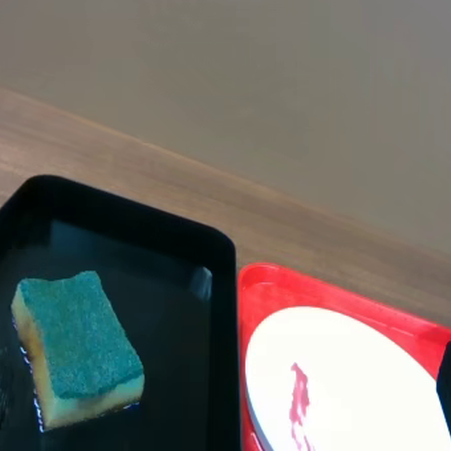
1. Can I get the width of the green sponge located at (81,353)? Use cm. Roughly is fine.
5cm
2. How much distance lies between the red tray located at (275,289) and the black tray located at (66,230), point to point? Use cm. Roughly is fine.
20cm
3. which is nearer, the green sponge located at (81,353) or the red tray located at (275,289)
the green sponge
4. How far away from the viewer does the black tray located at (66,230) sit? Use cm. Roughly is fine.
38cm
